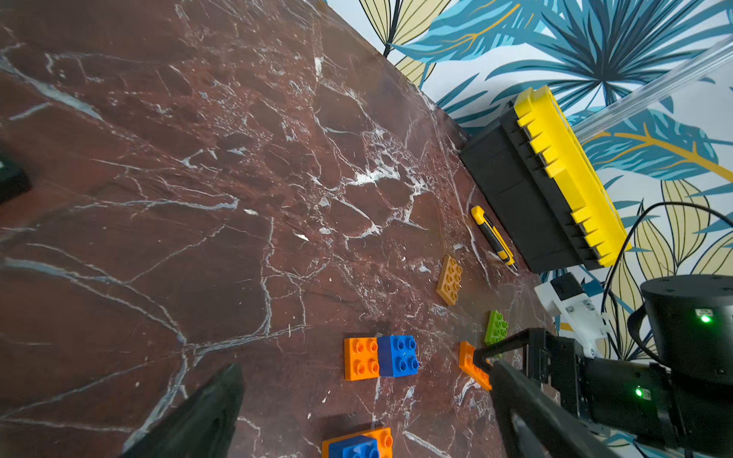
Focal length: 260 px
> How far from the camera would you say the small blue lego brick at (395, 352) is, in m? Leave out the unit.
0.233
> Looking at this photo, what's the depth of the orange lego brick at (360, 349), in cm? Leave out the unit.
23.1
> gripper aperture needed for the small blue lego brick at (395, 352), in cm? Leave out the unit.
3.6
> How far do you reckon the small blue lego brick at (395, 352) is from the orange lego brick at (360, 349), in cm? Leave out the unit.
3.3
